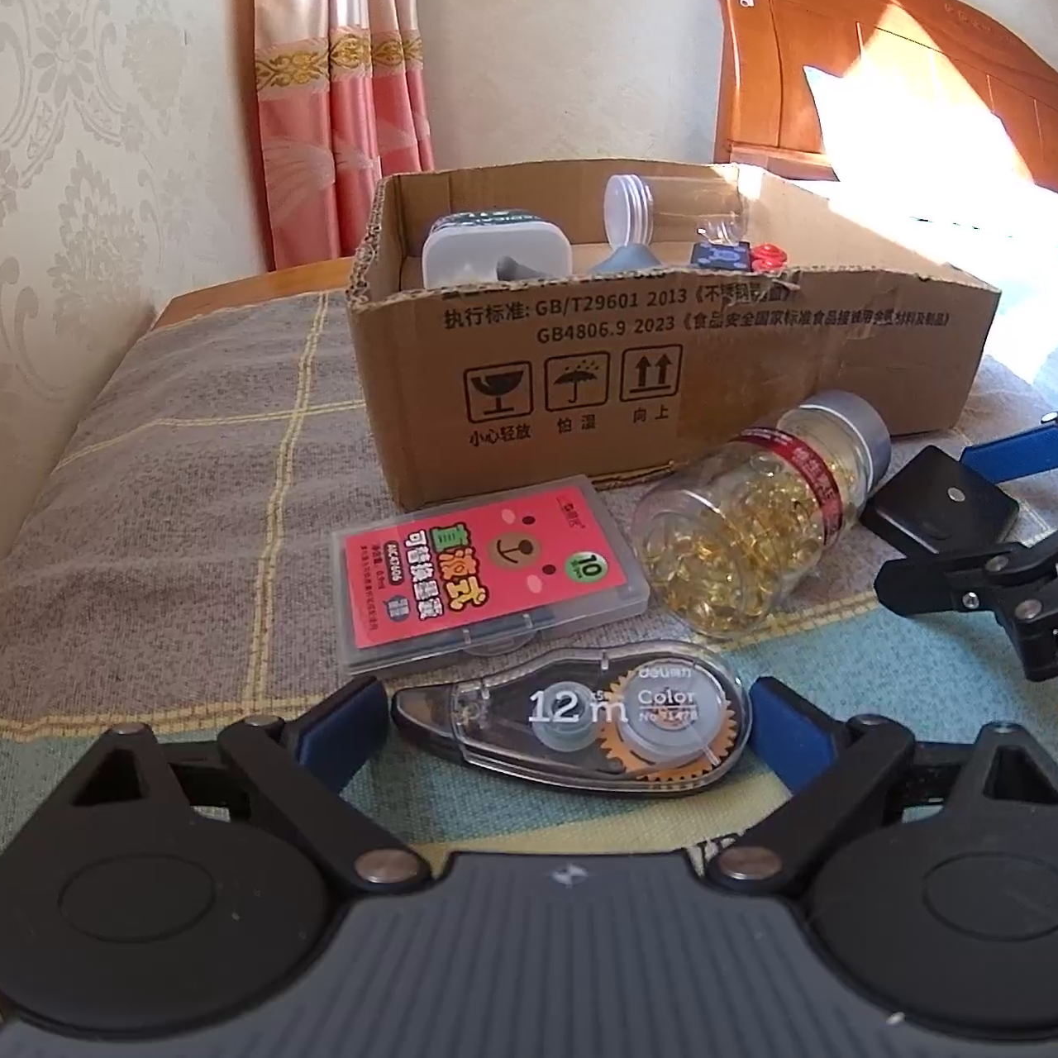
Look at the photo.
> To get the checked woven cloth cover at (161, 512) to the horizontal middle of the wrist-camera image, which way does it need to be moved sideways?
right
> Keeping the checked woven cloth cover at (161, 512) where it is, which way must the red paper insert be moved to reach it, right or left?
left
